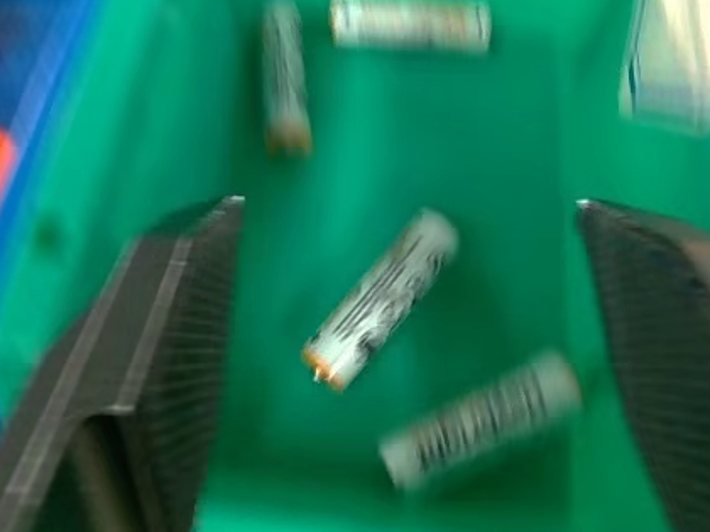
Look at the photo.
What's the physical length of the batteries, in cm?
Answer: 6.4
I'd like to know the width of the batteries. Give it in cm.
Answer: 1.7
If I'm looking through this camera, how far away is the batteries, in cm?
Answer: 19.5
